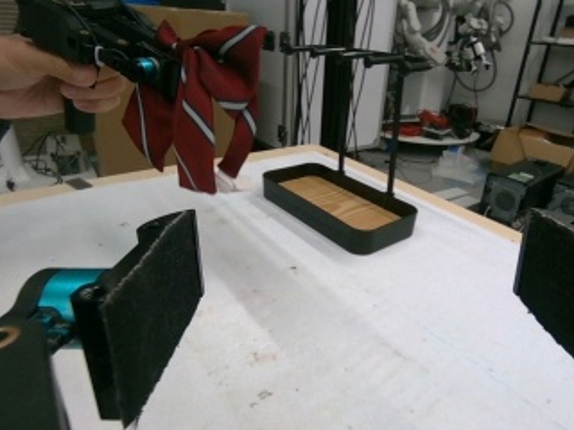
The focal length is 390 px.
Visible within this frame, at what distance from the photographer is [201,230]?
0.45 meters

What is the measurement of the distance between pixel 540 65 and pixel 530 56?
11.1 centimetres

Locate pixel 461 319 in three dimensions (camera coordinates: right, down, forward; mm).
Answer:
(146, 87, 313)

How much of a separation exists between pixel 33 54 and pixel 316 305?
0.925 ft

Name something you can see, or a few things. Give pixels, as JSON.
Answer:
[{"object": "bow tie", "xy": [198, 81]}, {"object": "tray", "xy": [341, 210]}]

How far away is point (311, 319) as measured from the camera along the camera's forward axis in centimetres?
31.4

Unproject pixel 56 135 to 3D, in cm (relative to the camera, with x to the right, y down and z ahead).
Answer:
(-120.4, -42.0, 213.7)

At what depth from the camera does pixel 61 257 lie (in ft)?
1.30

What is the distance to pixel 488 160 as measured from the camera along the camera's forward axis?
2.76 meters

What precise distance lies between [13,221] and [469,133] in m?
3.04

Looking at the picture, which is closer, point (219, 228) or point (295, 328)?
point (295, 328)

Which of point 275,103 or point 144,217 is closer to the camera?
point 144,217

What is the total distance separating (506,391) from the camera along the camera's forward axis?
0.25 metres

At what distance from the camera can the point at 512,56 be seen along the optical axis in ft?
9.42

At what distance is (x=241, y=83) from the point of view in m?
0.23

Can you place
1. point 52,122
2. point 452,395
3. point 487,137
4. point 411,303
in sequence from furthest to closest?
point 487,137 > point 52,122 > point 411,303 > point 452,395

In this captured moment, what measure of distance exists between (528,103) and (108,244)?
3363 millimetres

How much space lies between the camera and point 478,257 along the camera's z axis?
40.1 centimetres
